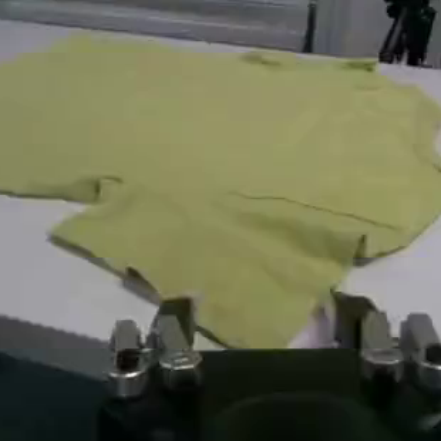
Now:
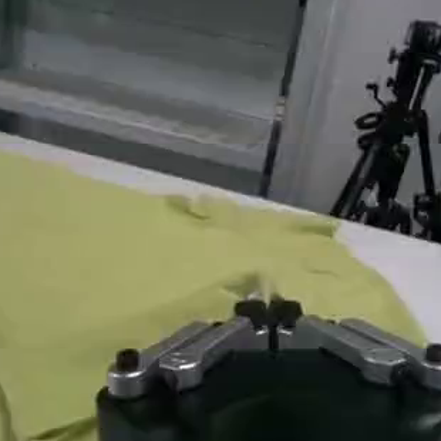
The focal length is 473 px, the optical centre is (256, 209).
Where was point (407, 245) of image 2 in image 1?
[434, 74]
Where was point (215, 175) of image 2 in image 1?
hidden
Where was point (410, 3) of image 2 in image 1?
out of view
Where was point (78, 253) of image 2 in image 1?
[200, 91]
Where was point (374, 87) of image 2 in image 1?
out of view
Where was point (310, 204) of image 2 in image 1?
hidden
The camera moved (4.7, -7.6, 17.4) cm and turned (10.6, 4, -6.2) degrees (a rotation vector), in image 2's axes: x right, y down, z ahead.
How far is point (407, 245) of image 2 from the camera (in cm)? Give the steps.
Same point in image 1: (434, 74)
Lens distortion: small
Corrected for the turn = (434, 74) rotated by (-10.6, -4, 6.2) degrees = (401, 184)
Shift in y = 184 - 245 = -61 px
Pixels from centre = 184 - 209 = -25 px
Depth = (focal length * move down - pixels from centre * move ahead) / shift = (473 * (-7.6) - (-25) * 17.4) / (-61) = (-3594.8 - (-435)) / (-61) = -3159.8 / (-61) = 51.8 cm
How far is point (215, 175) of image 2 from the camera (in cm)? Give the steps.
Same point in image 1: hidden, so can't triangulate
Estimated depth ~ 141.5 cm
